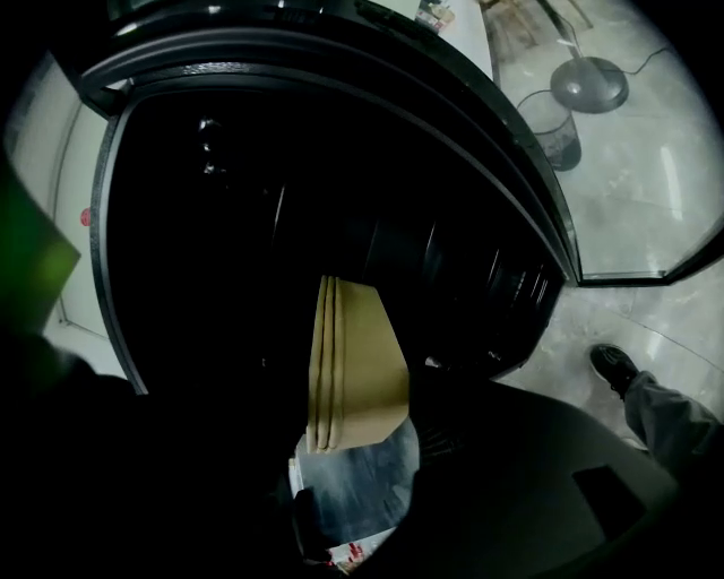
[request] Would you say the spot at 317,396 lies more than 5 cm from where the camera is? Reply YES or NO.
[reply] YES
